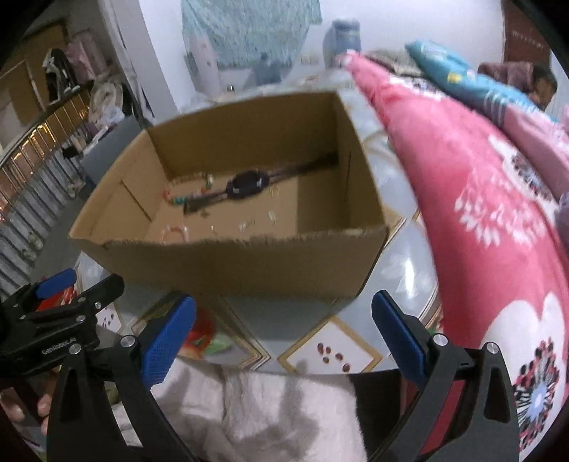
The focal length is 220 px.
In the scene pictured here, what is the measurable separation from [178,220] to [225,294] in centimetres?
14.6

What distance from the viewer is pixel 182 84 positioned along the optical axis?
1.561 metres

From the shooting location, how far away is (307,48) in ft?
5.018

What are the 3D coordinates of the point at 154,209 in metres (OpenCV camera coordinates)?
(-0.209, -0.042, 0.312)

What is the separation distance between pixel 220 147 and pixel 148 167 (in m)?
0.124

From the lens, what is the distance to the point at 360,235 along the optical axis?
108mm

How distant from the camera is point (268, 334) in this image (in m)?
0.191

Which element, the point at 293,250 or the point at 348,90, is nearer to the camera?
the point at 293,250

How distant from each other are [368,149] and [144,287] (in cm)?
38.0

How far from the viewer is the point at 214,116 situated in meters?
0.266

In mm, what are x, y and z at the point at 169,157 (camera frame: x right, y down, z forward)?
(-193, -132, 322)

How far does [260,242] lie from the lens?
0.395 feet

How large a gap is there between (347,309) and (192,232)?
0.213 meters

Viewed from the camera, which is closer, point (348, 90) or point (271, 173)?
point (271, 173)

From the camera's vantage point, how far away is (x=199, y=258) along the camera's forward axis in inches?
5.62

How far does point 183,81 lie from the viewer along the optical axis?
1.569m

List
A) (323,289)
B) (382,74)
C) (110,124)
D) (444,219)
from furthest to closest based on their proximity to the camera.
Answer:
1. (110,124)
2. (382,74)
3. (444,219)
4. (323,289)

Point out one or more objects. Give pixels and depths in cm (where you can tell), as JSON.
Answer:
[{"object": "open cardboard box", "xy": [231, 267], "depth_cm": 15.1}, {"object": "dark wristwatch", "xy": [245, 183], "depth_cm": 29.2}, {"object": "pink floral blanket", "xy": [479, 184]}]
